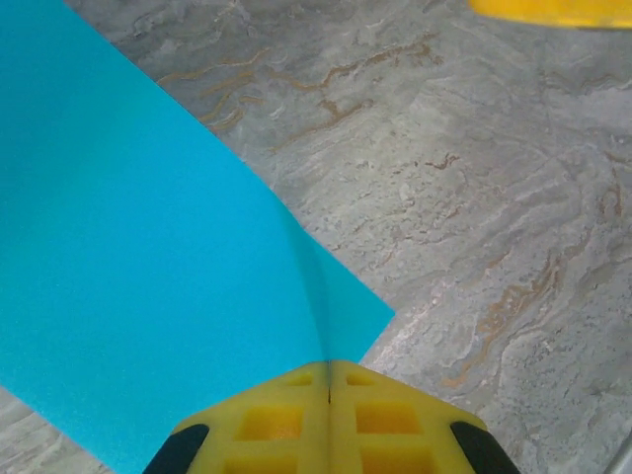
Operator: Distance of the spot at column 500, row 396 from the lens?
Robot: Approximately 0.160 meters
Operator: Distance of the spot at column 416, row 198 from the lens?
Robot: Approximately 0.158 meters
Operator: Distance of the sheet at column 149, row 247 from the lens?
Robot: Approximately 0.126 meters
Operator: Distance of the worktop at column 474, row 197 from the lens?
Robot: Approximately 0.165 meters
Operator: Distance of the spot at column 260, row 114 from the lens?
Robot: Approximately 0.145 meters
